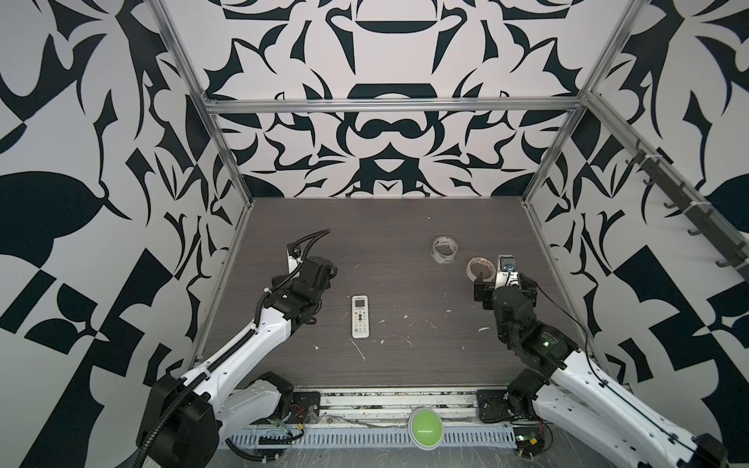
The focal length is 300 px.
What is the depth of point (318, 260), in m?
0.66
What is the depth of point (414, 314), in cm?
92.5
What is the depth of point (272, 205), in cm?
121.9
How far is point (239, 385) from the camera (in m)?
0.48
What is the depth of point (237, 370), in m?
0.46
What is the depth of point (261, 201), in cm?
124.6
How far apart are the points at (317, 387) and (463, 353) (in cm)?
41.8
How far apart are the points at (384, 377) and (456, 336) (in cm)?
24.3
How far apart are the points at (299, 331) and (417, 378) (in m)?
0.39
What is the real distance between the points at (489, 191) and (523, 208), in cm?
15.3
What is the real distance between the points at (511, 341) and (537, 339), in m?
0.06
